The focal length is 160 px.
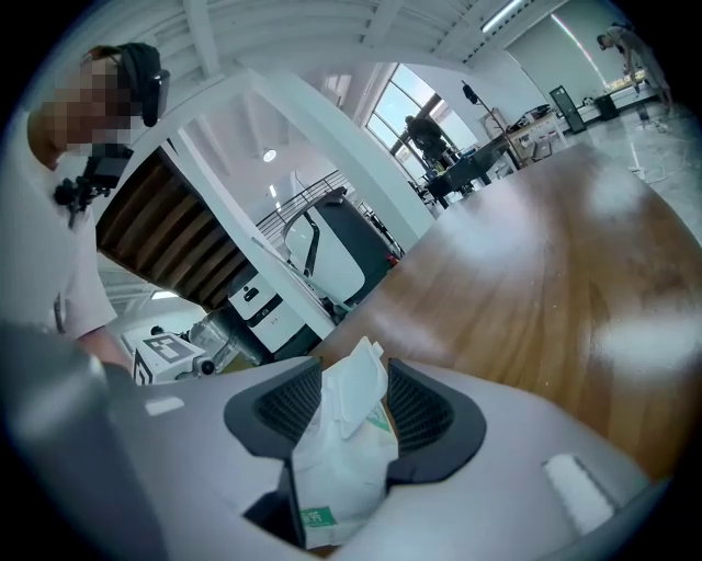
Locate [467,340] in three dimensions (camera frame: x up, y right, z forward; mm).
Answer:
(-68, 124, 151)

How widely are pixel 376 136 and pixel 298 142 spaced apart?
335.4 centimetres

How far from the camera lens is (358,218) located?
133.4 cm

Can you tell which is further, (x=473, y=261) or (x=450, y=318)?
(x=473, y=261)

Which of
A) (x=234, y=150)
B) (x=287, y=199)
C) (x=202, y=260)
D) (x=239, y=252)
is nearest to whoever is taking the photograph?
(x=202, y=260)

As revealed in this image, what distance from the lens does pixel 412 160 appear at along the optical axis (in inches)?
219.72

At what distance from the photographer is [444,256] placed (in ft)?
1.123

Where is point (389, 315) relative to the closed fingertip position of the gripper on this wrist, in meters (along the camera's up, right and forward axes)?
(-0.022, 0.081, 0.209)

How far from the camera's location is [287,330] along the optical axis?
1.594 metres

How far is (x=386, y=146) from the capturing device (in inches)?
235.88

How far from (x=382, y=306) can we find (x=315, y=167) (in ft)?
27.225

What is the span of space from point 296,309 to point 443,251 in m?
0.909

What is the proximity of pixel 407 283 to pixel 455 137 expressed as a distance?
21.933 feet

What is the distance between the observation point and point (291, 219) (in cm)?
127.9

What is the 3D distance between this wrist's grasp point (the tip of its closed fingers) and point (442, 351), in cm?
12.7

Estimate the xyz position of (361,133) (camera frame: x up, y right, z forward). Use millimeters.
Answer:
(942, 58, 877)

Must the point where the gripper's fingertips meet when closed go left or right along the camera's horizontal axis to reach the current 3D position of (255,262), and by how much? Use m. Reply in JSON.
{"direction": "left", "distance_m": 0.596}

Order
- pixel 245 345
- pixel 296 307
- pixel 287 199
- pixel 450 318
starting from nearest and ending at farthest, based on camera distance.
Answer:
pixel 450 318 → pixel 296 307 → pixel 245 345 → pixel 287 199

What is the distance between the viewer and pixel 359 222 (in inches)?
52.32

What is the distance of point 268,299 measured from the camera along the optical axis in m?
1.560

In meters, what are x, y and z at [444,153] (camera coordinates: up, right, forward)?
(1.223, 0.914, 1.287)

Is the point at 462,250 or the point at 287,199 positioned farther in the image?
the point at 287,199

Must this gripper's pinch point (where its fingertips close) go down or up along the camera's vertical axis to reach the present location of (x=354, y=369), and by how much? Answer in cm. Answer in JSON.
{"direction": "down", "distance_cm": 5.2}

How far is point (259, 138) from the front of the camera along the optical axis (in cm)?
441.0

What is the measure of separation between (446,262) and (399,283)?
0.419ft

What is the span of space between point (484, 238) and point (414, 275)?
174 millimetres

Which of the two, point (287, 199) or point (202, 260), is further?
point (287, 199)
